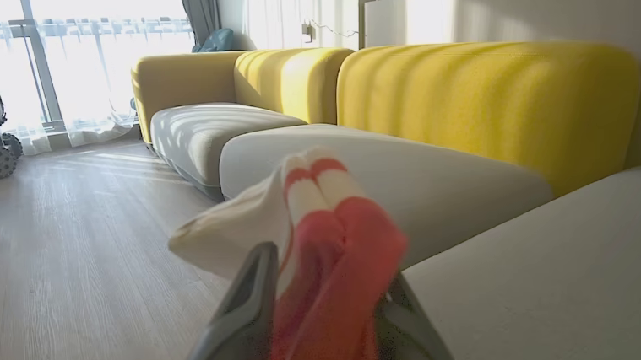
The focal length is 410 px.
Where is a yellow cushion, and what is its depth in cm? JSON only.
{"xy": [526, 104], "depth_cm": 118.7}
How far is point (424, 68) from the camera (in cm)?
151.2
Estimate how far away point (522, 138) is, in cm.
121.1
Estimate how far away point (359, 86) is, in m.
1.817
